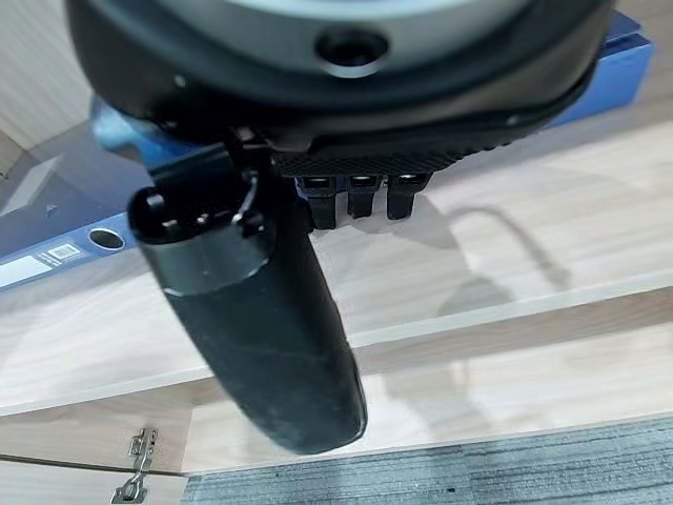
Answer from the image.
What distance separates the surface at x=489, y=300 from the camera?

About 142 millimetres.

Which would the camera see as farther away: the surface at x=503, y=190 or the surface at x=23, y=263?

The surface at x=23, y=263.

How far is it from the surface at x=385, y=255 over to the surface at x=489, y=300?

About 56 millimetres.

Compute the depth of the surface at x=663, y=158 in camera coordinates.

About 151 millimetres.

